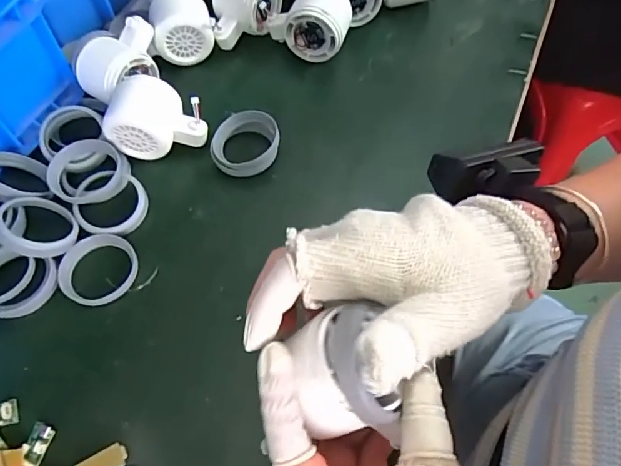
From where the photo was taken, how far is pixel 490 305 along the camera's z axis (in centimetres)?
22.3

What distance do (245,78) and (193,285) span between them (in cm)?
23.0

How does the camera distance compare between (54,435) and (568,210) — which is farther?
(54,435)

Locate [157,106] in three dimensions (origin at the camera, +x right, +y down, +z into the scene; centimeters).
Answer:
(-13.2, -11.0, 42.1)

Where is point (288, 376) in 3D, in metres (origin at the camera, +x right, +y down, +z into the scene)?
(-0.010, 0.067, 0.227)

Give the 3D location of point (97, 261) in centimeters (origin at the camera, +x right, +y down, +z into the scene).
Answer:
(-17.4, 2.3, 39.7)

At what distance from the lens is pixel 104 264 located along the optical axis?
1.294 ft

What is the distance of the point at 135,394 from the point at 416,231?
23.0 cm

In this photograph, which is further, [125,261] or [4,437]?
[125,261]

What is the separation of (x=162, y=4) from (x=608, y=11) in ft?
2.119

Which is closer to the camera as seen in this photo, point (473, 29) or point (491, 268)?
point (491, 268)

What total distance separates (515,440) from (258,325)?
191 millimetres

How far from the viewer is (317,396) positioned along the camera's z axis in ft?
0.748

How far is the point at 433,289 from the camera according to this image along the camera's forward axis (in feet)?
0.727

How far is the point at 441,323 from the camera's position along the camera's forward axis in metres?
0.210

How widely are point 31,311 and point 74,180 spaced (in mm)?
130

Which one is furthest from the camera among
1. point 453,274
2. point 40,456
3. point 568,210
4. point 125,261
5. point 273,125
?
point 273,125

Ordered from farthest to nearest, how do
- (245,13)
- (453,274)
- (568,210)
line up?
1. (245,13)
2. (568,210)
3. (453,274)

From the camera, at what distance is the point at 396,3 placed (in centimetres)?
53.3

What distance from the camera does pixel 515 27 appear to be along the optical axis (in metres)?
0.517

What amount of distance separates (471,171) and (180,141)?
0.264 m

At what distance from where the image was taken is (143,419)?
1.069 ft

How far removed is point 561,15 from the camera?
737mm
